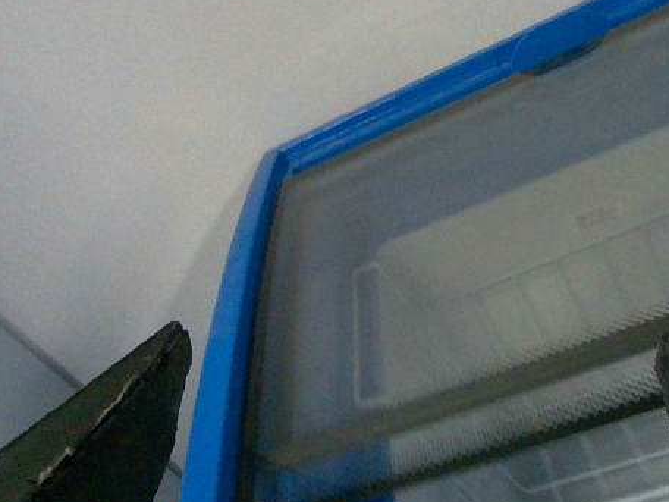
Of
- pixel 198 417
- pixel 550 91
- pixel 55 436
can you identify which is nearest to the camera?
pixel 55 436

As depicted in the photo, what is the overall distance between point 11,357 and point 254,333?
0.420 meters

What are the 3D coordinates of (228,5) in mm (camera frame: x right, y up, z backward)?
(-87, 201, -476)

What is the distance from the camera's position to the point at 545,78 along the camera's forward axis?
436mm

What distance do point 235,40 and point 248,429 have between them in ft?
1.096

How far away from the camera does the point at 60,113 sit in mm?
521

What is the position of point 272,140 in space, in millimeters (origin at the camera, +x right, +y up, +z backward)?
(-58, 103, -547)

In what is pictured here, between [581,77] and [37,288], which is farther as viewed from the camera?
[37,288]

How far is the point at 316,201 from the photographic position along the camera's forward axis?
45.4cm

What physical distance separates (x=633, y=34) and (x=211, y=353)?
38.0 cm

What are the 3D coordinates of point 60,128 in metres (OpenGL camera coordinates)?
(-0.243, 0.109, -0.529)

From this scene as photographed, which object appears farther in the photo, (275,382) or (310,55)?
(310,55)

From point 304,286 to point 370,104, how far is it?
0.199 metres

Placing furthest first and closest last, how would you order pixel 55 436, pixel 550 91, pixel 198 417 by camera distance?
1. pixel 550 91
2. pixel 198 417
3. pixel 55 436

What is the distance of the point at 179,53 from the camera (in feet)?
1.626

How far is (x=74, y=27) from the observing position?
18.89 inches

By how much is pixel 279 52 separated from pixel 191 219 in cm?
18.9

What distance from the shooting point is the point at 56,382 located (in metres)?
0.689

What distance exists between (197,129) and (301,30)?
0.131 meters

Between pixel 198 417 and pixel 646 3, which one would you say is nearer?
pixel 198 417

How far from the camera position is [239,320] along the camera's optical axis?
1.144 ft

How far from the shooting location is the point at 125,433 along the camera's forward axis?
8.1 centimetres

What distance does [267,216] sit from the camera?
1.472 ft
